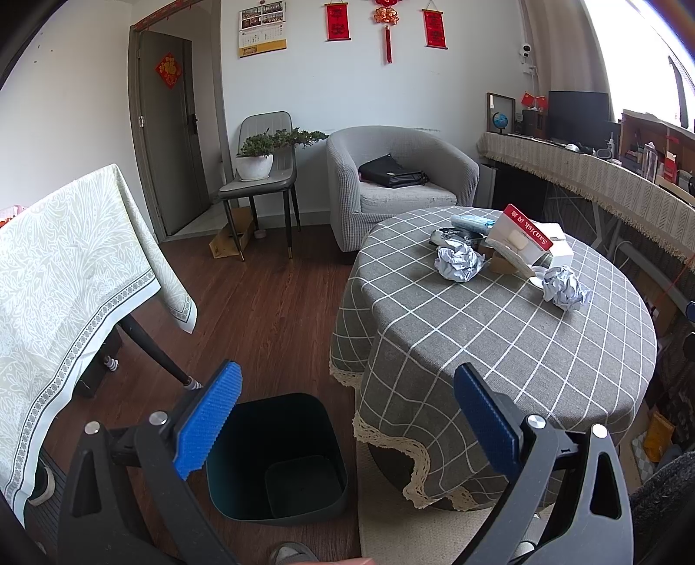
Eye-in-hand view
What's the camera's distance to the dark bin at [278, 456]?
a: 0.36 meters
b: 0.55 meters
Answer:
b
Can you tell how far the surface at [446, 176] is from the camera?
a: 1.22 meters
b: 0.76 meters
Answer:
a
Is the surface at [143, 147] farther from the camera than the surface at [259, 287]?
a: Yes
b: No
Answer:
a
